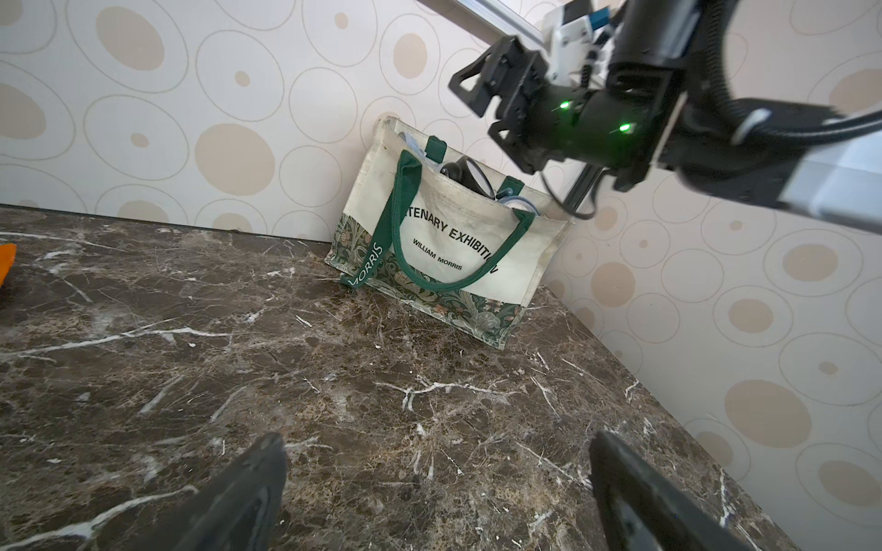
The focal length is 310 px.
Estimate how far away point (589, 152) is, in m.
0.262
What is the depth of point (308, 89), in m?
0.467
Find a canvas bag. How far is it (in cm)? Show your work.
Pixel: (455, 253)
Edge pixels: (351, 191), (539, 282)
Apparent size = √((539 − 351)² + (282 − 191)²) = 209 px
Real size ≈ 31.1 cm
Distance = focal length × real size / apparent size = 310 × 31.1 / 209 = 46.1 cm
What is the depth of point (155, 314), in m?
0.338
